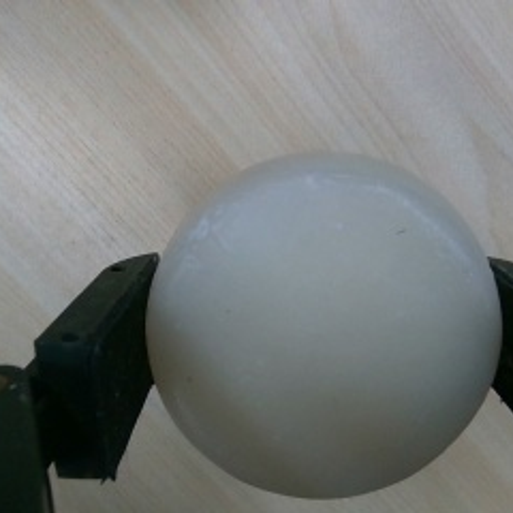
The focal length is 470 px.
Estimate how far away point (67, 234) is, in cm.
15.4
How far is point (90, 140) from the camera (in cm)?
15.1
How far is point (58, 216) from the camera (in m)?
0.15
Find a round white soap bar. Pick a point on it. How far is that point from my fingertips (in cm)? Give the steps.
Where the fingertips would meet: at (311, 283), depth ≈ 11.2 cm
Round white soap bar: at (323, 323), depth ≈ 7.6 cm
Forward = object depth - fingertip depth = 7.6 - 11.2 = -3.6 cm
Right of the fingertips ≈ -0.1 cm
Down from the fingertips ≈ 0.5 cm
Distance = sqrt(forward^2 + right^2 + down^2) = sqrt((-3.6)^2 + (-0.1)^2 + 0.5^2) = 3.6 cm
